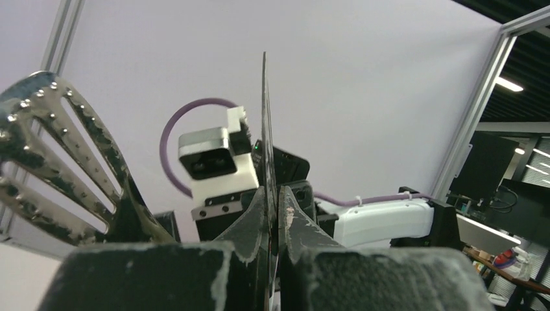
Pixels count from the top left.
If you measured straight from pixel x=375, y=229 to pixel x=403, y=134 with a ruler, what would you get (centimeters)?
about 44.7 cm

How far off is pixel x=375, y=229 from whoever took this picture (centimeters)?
about 39.6 cm

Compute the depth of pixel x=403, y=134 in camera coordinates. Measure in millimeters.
about 760 mm

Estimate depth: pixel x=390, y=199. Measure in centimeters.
about 43.9 cm

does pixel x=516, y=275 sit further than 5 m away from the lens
no

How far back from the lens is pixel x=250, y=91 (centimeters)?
about 70.4 cm

